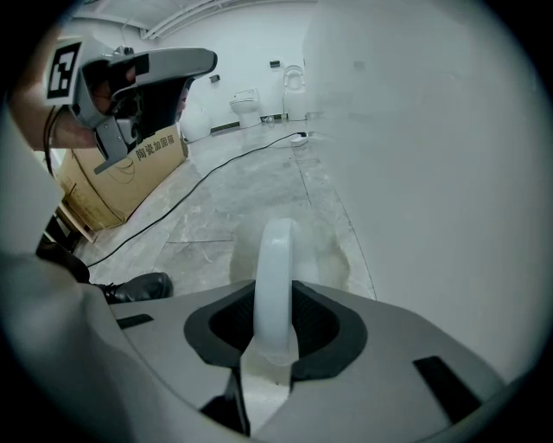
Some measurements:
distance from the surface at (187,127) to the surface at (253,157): 2.596 m
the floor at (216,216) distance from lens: 0.342 m
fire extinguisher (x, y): not in frame
